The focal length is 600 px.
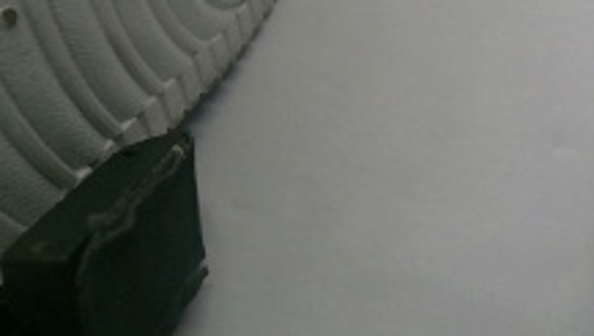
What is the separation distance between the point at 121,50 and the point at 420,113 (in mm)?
56

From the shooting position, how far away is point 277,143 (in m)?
0.118

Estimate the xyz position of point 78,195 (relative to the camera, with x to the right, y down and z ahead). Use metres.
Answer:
(-0.024, 0.003, 0.072)

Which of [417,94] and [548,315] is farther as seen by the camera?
[417,94]

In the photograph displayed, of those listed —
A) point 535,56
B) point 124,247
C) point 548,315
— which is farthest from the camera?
point 535,56

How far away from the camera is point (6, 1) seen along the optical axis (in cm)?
7.1

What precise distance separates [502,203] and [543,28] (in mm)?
42

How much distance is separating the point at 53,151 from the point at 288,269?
0.044 metres

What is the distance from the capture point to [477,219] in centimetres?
10.5

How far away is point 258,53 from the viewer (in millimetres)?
128

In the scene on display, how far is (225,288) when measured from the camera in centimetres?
10.7

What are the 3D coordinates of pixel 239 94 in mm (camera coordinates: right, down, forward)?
(-11, -15, 124)

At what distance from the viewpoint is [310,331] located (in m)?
0.101

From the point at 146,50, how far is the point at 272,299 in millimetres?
46

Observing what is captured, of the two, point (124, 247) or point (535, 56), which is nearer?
point (124, 247)

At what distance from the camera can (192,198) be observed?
0.087m

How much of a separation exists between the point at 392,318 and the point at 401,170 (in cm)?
2.7

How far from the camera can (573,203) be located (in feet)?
0.338

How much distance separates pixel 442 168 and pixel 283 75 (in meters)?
0.039

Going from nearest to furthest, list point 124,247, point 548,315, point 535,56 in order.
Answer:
point 124,247 → point 548,315 → point 535,56

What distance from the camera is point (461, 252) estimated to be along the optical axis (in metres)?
0.103

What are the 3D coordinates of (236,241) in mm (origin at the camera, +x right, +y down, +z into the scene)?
(-10, 13, 109)

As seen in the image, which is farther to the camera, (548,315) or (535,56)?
(535,56)
